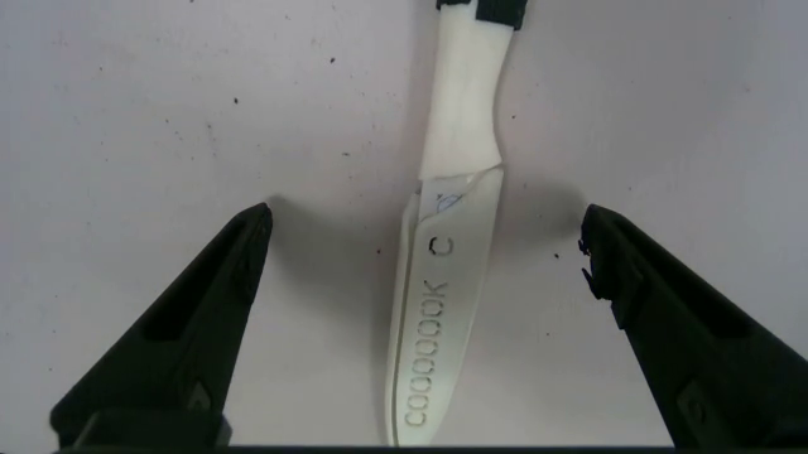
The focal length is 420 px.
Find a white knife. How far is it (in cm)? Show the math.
Location: (450, 213)
Edges: (405, 213), (493, 228)
Span in the image = √((493 - 405)² + (228 - 213)²) = 89 px
Physical span ≈ 2.7 cm
Distance = focal length × physical span / span in the image = 420 × 2.7 / 89 = 12.7 cm
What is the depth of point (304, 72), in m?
0.12
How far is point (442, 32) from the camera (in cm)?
11.0
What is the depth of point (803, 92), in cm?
11.8
